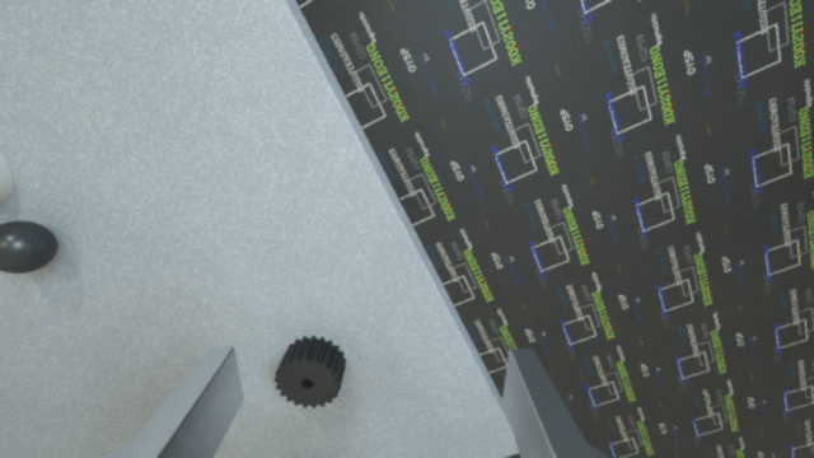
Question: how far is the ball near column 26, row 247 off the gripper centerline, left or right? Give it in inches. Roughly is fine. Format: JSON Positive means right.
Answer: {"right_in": -8}

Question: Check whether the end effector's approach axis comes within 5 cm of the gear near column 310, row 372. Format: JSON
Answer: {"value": false}

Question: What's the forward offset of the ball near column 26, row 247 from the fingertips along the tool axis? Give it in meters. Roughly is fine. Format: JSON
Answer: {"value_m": 0.10}

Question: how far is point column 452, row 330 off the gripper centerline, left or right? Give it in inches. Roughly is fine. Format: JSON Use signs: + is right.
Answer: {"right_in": 2}

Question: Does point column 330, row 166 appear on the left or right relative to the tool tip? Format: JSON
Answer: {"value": "left"}

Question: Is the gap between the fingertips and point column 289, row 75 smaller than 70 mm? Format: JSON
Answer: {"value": false}

